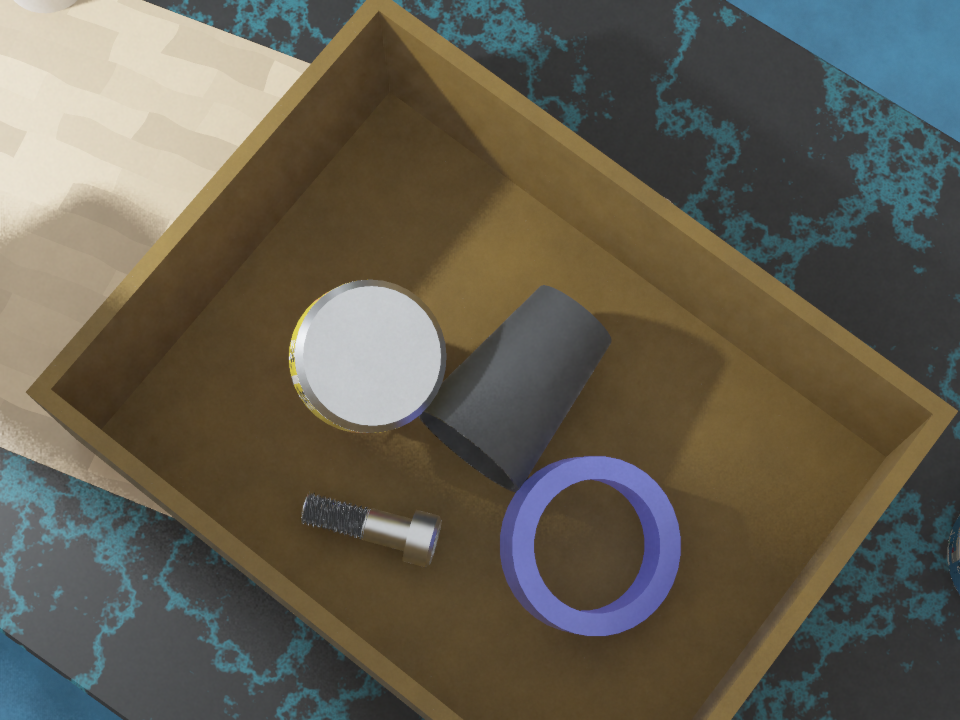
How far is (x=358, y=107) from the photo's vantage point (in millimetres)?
1099

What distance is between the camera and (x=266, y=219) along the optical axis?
3.568 ft

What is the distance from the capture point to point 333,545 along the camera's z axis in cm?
106.0

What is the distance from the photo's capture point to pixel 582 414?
1.079 m

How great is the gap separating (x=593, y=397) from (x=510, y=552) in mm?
127

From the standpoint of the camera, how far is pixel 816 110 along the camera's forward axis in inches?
44.62

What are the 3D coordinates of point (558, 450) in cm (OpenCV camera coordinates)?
(4.7, 5.4, 107.4)

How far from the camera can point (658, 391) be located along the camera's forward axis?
108.2 centimetres

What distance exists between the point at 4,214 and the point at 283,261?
0.178 m

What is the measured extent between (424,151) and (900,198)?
0.298 m

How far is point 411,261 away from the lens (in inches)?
43.45

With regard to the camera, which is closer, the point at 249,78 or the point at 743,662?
the point at 743,662

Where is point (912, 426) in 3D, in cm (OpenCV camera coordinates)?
(24.0, 3.7, 99.6)

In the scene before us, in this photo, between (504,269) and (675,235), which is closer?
(675,235)

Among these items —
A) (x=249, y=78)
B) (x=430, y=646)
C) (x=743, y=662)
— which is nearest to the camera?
(x=743, y=662)

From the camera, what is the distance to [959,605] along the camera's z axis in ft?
3.462

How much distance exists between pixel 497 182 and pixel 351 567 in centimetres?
25.5
